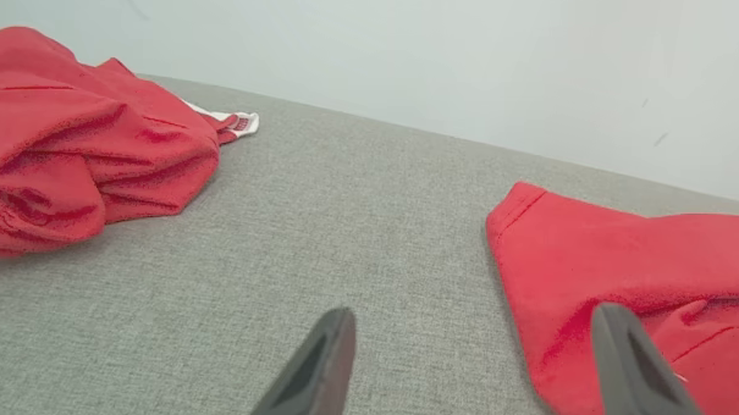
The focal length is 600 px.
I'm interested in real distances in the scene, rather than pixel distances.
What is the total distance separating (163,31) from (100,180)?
42.8 cm

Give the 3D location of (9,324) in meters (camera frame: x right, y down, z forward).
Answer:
(-0.136, 0.045, 0.240)

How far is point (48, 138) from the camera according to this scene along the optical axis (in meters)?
0.286

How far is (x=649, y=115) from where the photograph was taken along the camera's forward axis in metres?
0.636

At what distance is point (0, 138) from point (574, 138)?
54.6 cm

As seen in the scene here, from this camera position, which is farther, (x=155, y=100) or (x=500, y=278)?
(x=155, y=100)

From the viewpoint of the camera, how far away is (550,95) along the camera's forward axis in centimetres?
64.7

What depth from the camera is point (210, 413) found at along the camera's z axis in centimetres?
21.2

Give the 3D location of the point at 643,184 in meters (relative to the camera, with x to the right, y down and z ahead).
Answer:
(0.225, -0.021, 0.468)

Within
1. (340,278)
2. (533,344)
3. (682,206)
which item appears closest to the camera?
(533,344)

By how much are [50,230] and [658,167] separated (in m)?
0.610

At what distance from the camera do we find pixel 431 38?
0.644m

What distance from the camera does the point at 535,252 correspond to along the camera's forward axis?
29.1cm

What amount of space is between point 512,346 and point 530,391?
0.084ft

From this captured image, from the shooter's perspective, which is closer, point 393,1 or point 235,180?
point 235,180

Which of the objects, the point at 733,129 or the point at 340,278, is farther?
the point at 733,129

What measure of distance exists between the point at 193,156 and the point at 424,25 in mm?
380

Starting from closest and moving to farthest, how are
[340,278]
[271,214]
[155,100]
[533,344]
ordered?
[533,344]
[340,278]
[271,214]
[155,100]

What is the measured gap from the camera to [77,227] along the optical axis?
10.57 inches

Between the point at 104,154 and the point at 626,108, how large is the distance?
535 mm

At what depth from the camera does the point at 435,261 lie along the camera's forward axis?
30.0cm

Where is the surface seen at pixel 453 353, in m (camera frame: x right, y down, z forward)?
(0.035, 0.062, 0.244)

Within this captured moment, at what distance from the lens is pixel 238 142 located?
1.330 ft
